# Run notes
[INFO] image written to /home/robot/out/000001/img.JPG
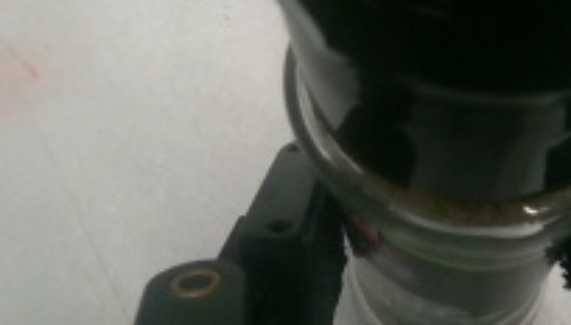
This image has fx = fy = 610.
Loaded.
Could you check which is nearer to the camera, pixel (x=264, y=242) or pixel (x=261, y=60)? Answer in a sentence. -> For pixel (x=264, y=242) versus pixel (x=261, y=60), closer to the camera is pixel (x=264, y=242).
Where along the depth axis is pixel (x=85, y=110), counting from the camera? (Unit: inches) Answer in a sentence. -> From the lens, pixel (x=85, y=110) is about 6.9 inches away.
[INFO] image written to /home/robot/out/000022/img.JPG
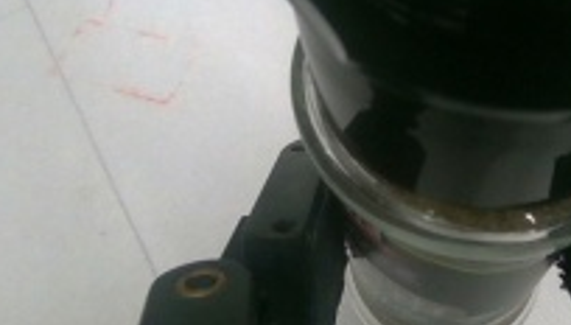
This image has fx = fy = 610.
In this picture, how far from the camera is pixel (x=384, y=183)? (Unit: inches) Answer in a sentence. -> The distance between the lens and pixel (x=384, y=183) is 2.5 inches.
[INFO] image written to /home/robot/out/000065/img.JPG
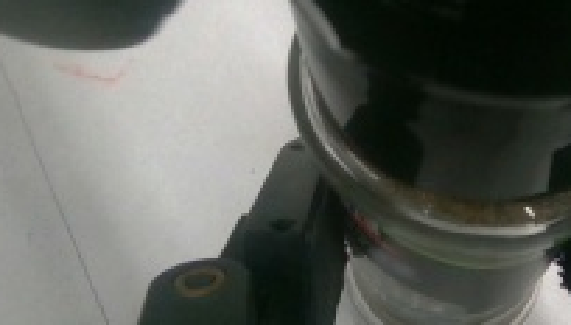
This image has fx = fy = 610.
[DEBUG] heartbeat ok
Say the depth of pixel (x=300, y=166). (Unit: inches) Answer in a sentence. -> Measured from the camera, pixel (x=300, y=166) is 3.4 inches away.
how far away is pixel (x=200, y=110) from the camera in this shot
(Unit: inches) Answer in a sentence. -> The depth of pixel (x=200, y=110) is 6.4 inches.
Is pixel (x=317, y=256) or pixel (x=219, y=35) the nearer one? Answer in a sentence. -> Of pixel (x=317, y=256) and pixel (x=219, y=35), the lower depth value goes to pixel (x=317, y=256).
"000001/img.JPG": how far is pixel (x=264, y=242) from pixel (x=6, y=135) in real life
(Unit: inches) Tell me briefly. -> Straight-line distance, pixel (x=6, y=135) to pixel (x=264, y=242): 4.9 inches.
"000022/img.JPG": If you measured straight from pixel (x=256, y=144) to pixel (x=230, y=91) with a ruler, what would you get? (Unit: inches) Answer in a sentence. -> Going straight from pixel (x=256, y=144) to pixel (x=230, y=91) covers 0.8 inches.
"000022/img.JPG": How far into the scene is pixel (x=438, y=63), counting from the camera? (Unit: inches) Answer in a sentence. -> Pixel (x=438, y=63) sits 1.8 inches from the camera.
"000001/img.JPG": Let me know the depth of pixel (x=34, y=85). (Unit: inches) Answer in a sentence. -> Relative to the camera, pixel (x=34, y=85) sits at a depth of 7.2 inches.
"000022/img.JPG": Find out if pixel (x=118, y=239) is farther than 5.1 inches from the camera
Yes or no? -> yes
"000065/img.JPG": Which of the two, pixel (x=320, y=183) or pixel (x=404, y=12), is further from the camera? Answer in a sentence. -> Looking at pixel (x=320, y=183) and pixel (x=404, y=12), the one further back is pixel (x=320, y=183).
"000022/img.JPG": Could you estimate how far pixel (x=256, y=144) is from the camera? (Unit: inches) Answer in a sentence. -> Along the camera's viewing axis, pixel (x=256, y=144) is 7.2 inches out.
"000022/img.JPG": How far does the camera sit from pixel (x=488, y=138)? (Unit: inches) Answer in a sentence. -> Relative to the camera, pixel (x=488, y=138) sits at a depth of 2.0 inches.
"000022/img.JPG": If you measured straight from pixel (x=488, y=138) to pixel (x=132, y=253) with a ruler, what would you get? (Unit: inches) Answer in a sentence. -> The real-world distance between pixel (x=488, y=138) and pixel (x=132, y=253) is approximately 5.4 inches.
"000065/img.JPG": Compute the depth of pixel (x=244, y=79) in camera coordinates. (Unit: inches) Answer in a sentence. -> The distance between the lens and pixel (x=244, y=79) is 6.5 inches.
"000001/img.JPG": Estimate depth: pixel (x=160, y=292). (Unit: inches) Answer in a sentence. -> In camera coordinates, pixel (x=160, y=292) has a depth of 2.7 inches.
